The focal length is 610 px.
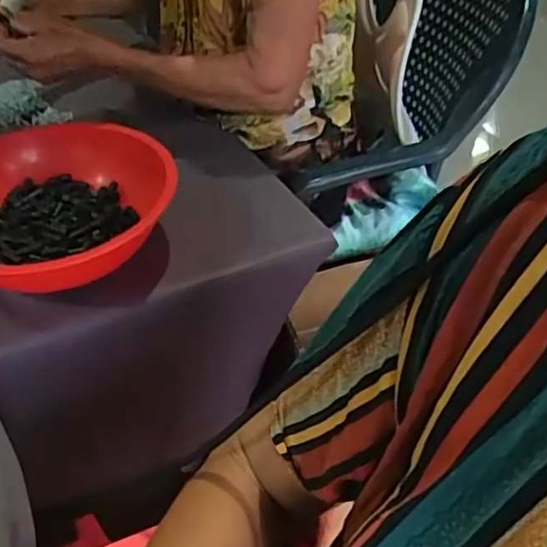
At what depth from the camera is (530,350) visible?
219mm

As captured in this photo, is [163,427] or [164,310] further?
[163,427]

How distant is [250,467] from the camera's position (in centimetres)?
35.5

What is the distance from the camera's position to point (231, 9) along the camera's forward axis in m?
0.720

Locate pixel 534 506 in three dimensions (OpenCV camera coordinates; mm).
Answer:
(83, 76, 200)

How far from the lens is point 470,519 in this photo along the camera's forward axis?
0.718 ft

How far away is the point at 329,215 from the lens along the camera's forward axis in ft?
3.079

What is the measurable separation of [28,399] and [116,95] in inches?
19.08

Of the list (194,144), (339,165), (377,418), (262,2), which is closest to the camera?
(377,418)

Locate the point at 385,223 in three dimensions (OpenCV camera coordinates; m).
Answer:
(0.152, -0.064, 0.901)

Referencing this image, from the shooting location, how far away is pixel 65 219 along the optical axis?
62.6 cm

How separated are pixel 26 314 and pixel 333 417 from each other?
367 millimetres

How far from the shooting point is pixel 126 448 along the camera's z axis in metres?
0.674

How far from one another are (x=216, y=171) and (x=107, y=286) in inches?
9.11

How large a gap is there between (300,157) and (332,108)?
7.6cm

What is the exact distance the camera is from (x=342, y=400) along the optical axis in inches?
11.66

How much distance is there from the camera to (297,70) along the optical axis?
2.571 ft

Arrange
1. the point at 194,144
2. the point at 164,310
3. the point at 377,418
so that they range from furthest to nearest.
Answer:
1. the point at 194,144
2. the point at 164,310
3. the point at 377,418

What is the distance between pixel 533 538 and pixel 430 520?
42mm

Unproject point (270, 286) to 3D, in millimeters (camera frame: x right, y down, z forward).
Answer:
(-6, 16, 647)

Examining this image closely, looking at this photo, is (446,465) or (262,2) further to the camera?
(262,2)

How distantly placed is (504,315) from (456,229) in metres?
0.042
